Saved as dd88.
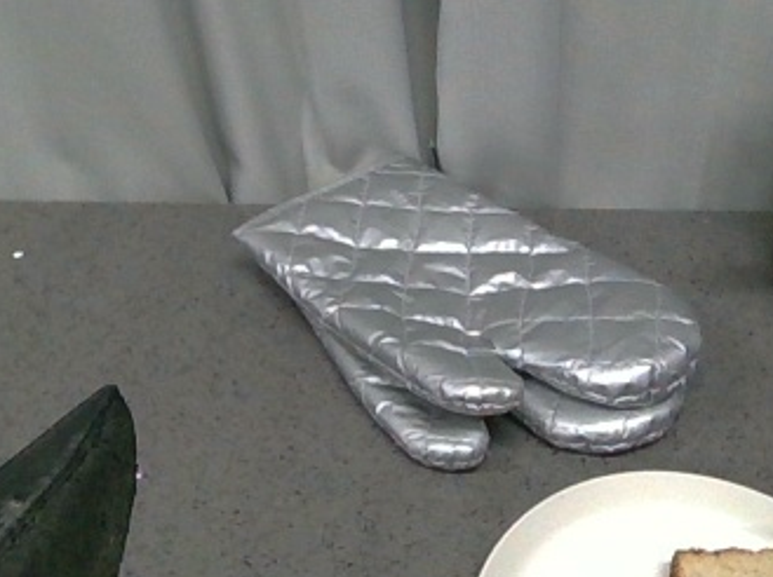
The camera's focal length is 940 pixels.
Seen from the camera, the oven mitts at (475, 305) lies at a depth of 54 centimetres.
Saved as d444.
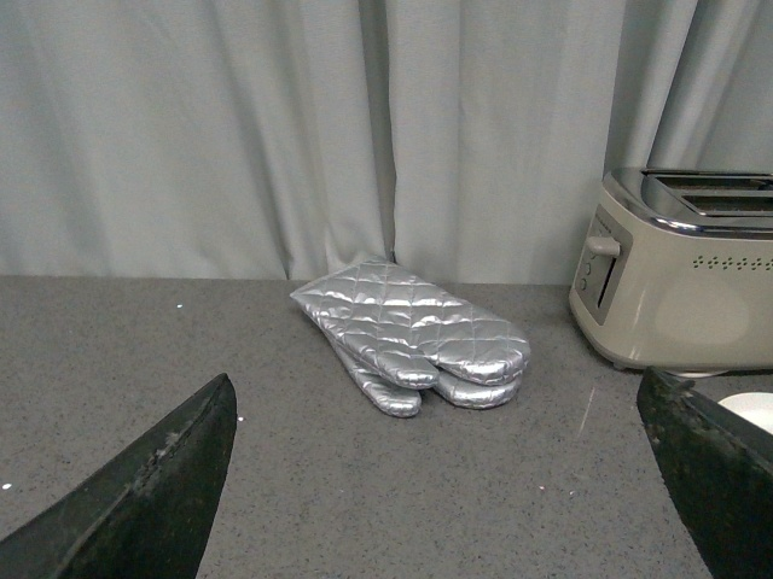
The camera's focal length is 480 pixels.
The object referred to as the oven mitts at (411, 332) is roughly 28 centimetres long.
